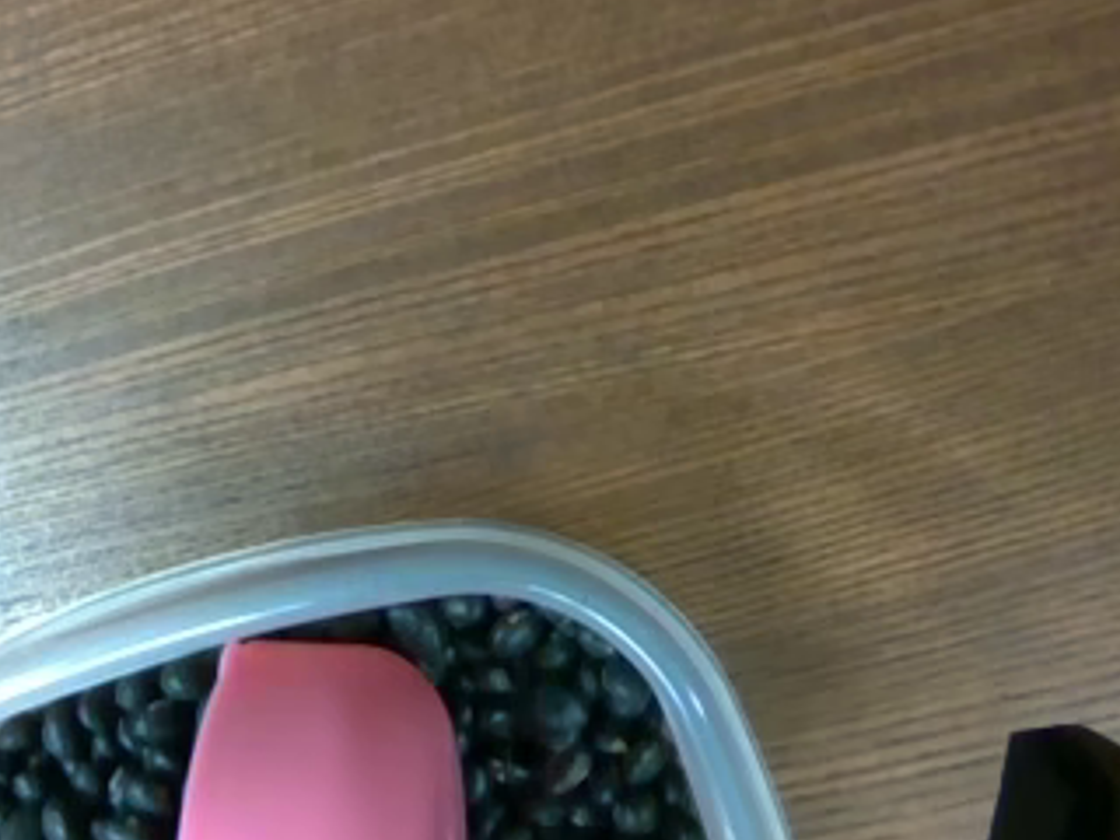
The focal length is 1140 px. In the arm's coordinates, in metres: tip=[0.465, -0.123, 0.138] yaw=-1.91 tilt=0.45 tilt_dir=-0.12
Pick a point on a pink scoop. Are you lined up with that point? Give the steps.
Pink scoop: pixel (323, 817)
Where the gripper would land: (534, 595)
Error right in the image ~ -0.031 m
Error up in the image ~ -0.032 m
Image right, in the arm's axes = (cos(yaw), sin(yaw)) = (cos(-1.91), sin(-1.91)) = (-0.333, -0.943)
Image up, in the arm's axes = (-sin(yaw), cos(yaw)) = (0.943, -0.333)
Move = error right * image right + error up * image up = -0.031 * (-0.333, -0.943) + (-0.032) * (0.943, -0.333) = (-0.020, 0.040) m
Goal = tip + move = (0.465, -0.123) + (-0.020, 0.040) = (0.445, -0.083) m
Length of the move = sqrt((-0.020)**2 + 0.040**2) = 0.045 m
Lined up (within 0.02 m)? 0.045 >= 0.02, so no
